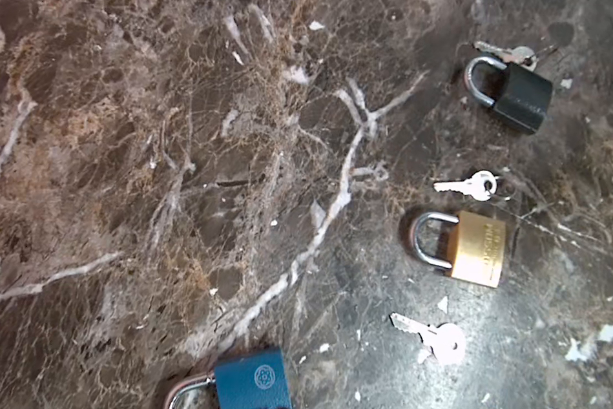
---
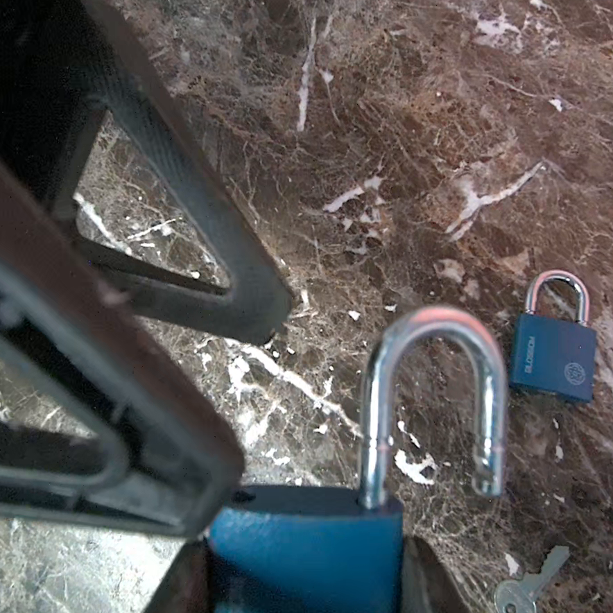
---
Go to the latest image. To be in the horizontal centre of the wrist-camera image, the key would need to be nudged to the left.
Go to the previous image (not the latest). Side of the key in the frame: right.
